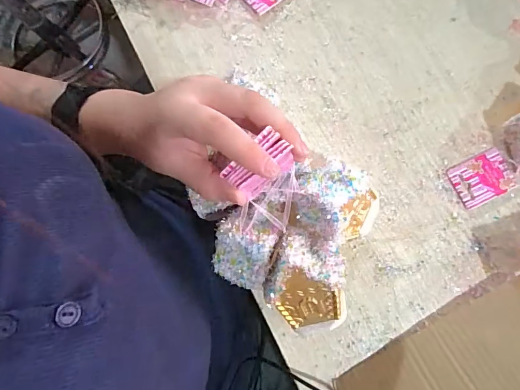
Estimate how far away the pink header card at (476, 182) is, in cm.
37.7
